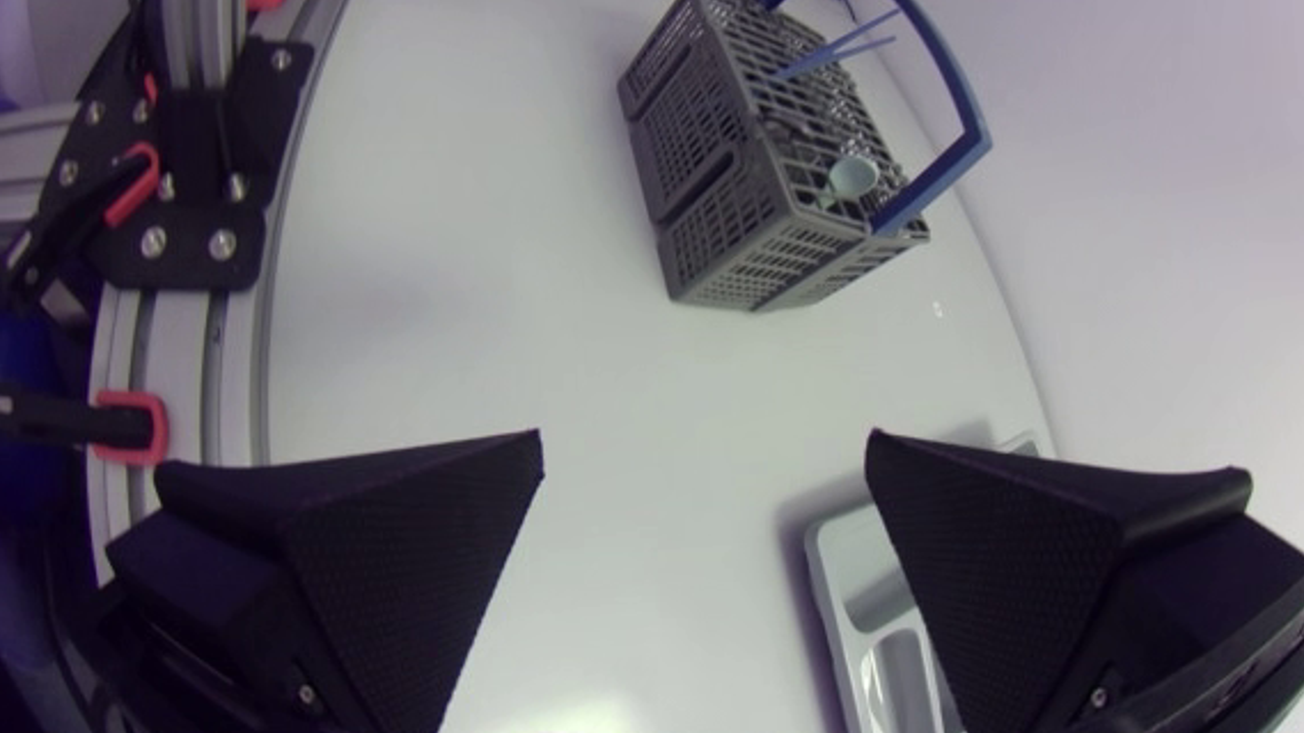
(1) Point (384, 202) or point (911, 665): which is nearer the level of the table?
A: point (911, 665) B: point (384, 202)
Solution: B: point (384, 202)
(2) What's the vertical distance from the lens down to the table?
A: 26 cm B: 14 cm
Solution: A: 26 cm
